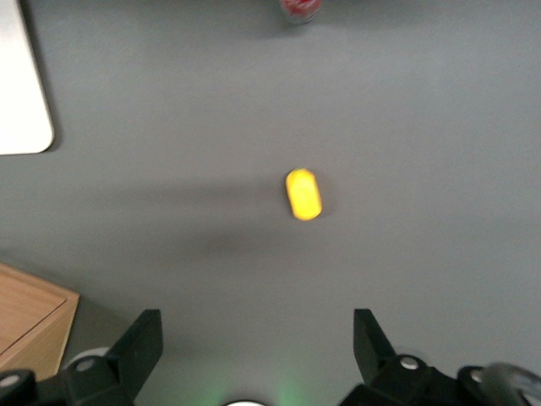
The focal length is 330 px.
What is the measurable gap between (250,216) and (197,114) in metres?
0.183

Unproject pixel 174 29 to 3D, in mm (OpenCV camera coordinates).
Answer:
(-143, -250, 464)

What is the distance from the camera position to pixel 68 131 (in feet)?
1.698

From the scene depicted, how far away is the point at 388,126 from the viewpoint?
493 millimetres

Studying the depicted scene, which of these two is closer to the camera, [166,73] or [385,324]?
[166,73]

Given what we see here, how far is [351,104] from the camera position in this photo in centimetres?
48.5

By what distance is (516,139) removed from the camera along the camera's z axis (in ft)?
1.611

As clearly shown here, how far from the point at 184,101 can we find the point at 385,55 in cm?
30.3

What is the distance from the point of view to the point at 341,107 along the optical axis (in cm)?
48.7

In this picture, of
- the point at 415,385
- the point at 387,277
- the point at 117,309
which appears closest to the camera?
the point at 415,385

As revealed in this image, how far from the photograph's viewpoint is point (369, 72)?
0.470 m

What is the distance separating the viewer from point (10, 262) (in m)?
0.600

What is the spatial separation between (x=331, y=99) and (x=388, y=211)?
0.202 meters

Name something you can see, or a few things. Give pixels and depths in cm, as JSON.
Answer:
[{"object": "lemon", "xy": [303, 194], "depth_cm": 48.4}, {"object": "tray", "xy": [21, 93], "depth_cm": 50.0}, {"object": "wooden drawer cabinet", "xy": [30, 317], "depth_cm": 53.2}]

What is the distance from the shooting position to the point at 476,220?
1.749ft

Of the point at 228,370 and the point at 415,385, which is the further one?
the point at 228,370

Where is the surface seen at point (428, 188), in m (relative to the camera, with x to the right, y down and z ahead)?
(0.248, -0.024, 0.520)

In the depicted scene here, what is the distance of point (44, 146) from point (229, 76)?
324mm
